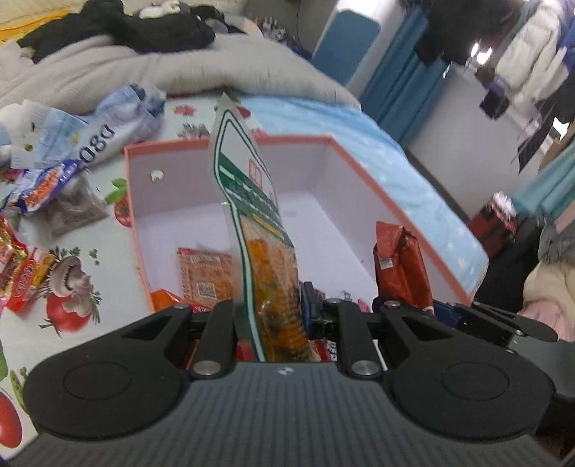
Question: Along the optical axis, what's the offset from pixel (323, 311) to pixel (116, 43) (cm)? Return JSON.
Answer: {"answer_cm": 40.1}

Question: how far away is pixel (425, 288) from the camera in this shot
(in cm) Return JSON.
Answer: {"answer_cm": 16.5}

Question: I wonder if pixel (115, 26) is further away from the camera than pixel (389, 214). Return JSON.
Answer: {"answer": true}

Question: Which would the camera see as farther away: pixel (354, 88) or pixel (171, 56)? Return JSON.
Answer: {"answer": "pixel (354, 88)"}

